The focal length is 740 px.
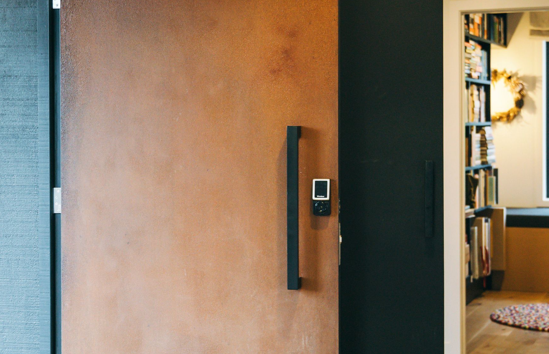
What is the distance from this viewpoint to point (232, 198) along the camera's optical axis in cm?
276

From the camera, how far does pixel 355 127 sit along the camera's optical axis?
2935 mm

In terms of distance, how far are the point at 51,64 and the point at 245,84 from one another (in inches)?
30.9

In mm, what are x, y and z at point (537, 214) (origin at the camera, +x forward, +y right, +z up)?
(6956, 2449, -346)

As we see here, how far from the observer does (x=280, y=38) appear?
271cm

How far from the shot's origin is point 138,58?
280 cm

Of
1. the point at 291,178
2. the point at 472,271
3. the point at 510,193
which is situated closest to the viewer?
the point at 291,178

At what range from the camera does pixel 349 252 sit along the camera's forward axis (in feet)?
9.72

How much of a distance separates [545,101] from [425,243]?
18.1 ft

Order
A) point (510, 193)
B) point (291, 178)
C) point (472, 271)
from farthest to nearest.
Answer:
1. point (510, 193)
2. point (472, 271)
3. point (291, 178)

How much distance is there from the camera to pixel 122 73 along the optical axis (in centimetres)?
280

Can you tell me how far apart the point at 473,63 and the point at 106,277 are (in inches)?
153

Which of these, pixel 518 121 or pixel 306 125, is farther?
pixel 518 121

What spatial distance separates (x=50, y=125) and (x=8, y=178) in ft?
0.95

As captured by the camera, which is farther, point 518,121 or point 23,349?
point 518,121

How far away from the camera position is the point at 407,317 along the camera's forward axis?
294cm

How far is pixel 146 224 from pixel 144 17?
0.78 metres

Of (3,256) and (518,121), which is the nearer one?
(3,256)

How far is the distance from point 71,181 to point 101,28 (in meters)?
0.60

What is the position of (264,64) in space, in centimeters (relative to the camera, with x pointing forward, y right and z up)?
(273, -4, 41)

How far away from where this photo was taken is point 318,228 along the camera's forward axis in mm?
2707

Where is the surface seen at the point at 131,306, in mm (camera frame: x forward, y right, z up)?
(2824, -548, -496)

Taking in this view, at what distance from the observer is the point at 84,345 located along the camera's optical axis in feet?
9.36
